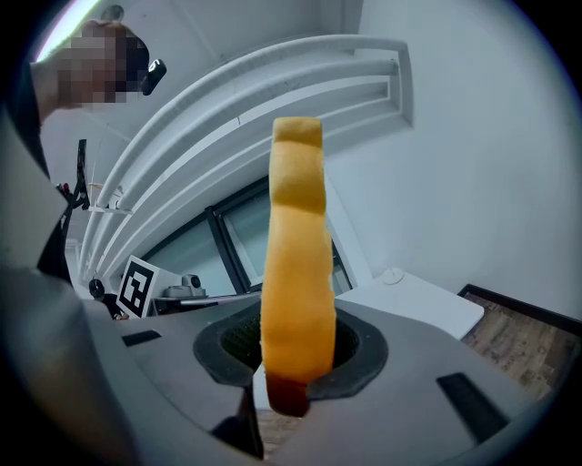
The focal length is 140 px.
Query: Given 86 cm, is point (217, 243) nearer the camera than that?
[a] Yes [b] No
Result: b
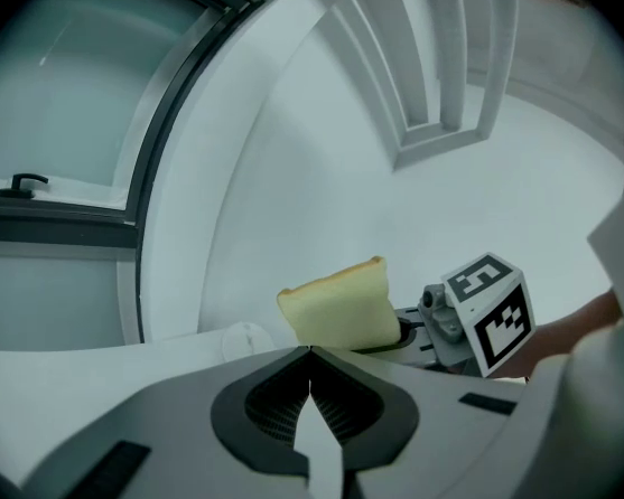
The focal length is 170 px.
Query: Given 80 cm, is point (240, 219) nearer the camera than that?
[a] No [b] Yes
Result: b
